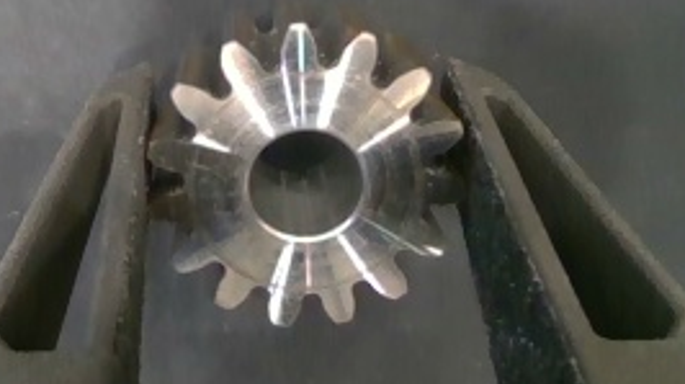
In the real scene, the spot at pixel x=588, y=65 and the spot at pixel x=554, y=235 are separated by 53 mm, point to point.
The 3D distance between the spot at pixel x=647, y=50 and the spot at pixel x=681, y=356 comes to 77 mm.
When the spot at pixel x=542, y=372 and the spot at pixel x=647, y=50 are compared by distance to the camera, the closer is the spot at pixel x=542, y=372.
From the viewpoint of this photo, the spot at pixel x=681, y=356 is 79 mm away.
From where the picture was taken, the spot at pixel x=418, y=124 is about 112 mm away.
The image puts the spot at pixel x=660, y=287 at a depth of 86 mm.
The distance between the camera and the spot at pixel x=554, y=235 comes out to 100 mm.
